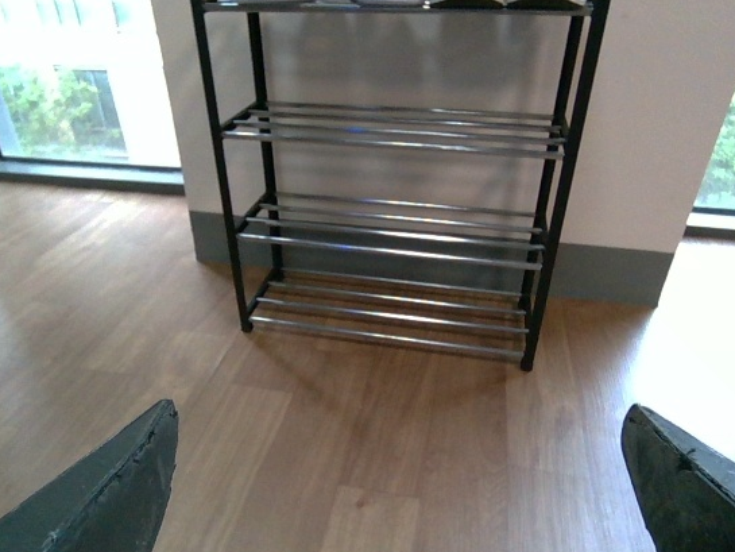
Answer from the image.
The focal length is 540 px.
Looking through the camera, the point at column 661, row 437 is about 3.5 inches away.
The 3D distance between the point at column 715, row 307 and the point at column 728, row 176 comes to 13.5 inches.
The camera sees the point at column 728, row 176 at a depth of 47.1 inches.
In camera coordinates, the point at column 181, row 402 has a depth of 32.2 inches.
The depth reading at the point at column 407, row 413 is 31.6 inches.
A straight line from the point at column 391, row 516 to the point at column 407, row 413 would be 6.9 inches long.
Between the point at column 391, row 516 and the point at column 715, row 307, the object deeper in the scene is the point at column 715, row 307.
